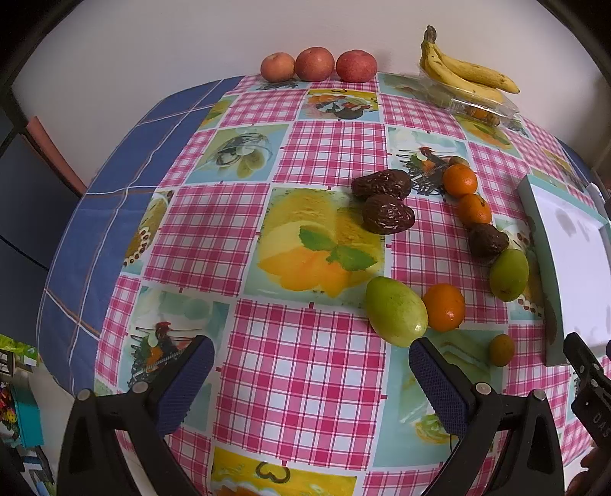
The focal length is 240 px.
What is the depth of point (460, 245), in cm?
19.1
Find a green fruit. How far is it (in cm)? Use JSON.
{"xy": [397, 314], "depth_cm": 14.0}
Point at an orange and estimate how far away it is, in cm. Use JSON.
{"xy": [444, 302], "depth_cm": 14.5}
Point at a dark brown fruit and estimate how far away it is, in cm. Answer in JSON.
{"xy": [385, 214], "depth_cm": 17.7}
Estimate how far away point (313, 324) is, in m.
0.18
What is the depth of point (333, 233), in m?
0.21
